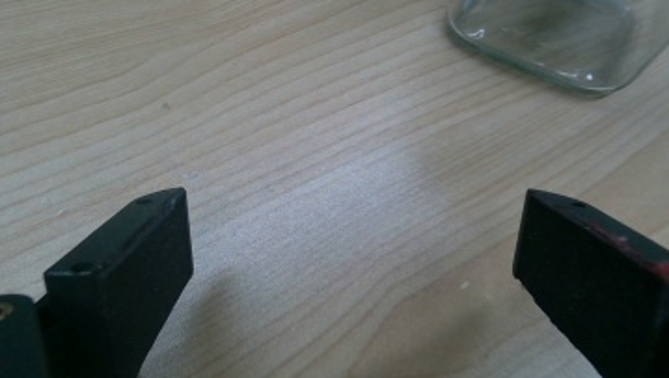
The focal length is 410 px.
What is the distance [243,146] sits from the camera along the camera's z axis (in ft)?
0.429

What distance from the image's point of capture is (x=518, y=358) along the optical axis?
0.104 meters

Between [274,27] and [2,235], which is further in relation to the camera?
[274,27]

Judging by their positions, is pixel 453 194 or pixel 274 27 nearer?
pixel 453 194

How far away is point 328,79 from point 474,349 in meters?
0.099

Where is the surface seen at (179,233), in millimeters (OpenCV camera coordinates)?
(-33, 10, 85)

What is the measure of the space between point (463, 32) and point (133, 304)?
0.153 metres

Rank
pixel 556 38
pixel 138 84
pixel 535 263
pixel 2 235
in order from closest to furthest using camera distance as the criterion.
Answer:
pixel 535 263 → pixel 2 235 → pixel 138 84 → pixel 556 38

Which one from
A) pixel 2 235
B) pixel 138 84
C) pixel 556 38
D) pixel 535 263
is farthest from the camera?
pixel 556 38

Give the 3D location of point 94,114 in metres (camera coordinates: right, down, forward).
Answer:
(-0.082, -0.025, 0.133)

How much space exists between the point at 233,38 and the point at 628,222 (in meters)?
0.149

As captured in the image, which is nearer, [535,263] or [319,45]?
[535,263]

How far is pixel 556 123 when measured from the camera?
0.473 feet

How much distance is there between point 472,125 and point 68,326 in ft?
0.419

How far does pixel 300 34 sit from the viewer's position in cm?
15.9

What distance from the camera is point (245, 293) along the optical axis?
0.352 feet

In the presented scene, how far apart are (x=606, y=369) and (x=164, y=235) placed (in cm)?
8.2

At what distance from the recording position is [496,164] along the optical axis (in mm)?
134

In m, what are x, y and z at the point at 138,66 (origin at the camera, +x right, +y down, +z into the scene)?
(-0.072, -0.045, 0.145)

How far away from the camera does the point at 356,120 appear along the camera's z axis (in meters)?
0.140

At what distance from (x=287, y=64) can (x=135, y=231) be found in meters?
0.099

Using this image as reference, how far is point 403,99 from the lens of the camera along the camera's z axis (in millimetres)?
145

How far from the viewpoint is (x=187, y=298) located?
105 mm
